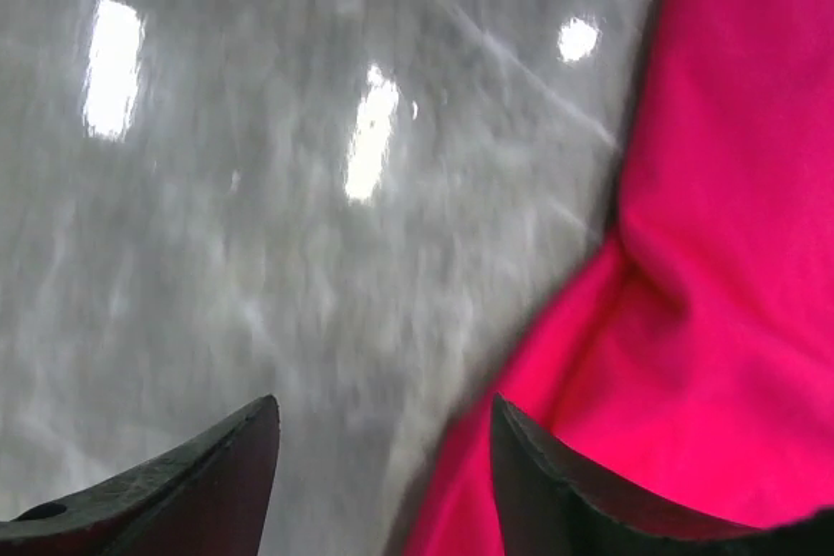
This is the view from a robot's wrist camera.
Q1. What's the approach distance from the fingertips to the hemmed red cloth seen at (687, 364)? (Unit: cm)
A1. 3.6 cm

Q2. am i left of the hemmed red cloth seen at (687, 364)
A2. yes

